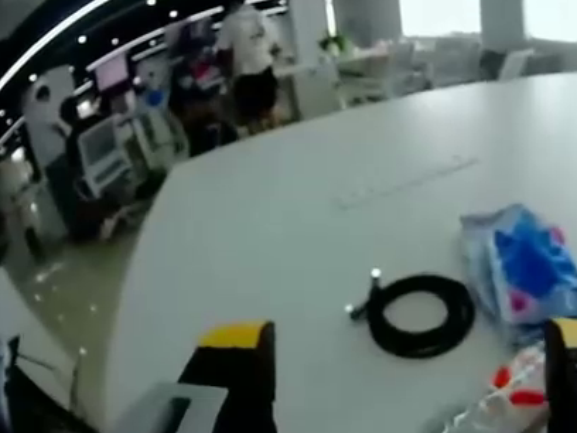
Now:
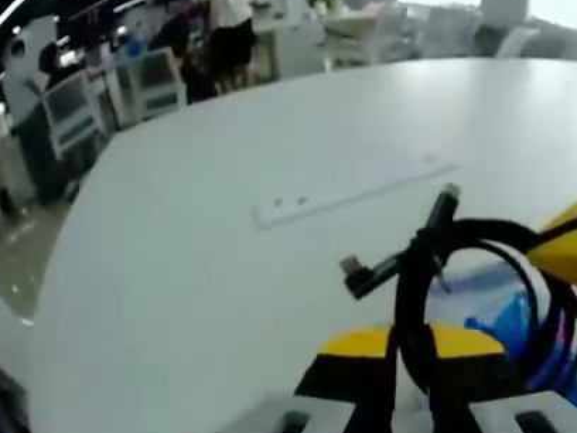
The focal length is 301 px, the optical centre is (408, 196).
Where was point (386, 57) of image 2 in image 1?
[402, 90]
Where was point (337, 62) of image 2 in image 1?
[354, 100]
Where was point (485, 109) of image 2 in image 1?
[495, 121]
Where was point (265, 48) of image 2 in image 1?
[285, 92]
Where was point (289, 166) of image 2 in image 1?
[355, 172]
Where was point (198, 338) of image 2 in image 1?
[311, 277]
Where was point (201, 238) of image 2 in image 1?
[298, 220]
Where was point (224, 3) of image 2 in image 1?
[246, 52]
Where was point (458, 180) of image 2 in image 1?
[481, 168]
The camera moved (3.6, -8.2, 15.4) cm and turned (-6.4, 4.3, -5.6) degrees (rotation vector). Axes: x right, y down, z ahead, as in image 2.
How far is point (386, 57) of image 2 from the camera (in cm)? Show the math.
In image 1: (402, 90)
Lens distortion: too large to triangulate
Estimated depth ≈ 237.5 cm
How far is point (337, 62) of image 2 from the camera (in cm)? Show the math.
In image 1: (354, 100)
Lens distortion: too large to triangulate
Estimated depth ≈ 263.9 cm
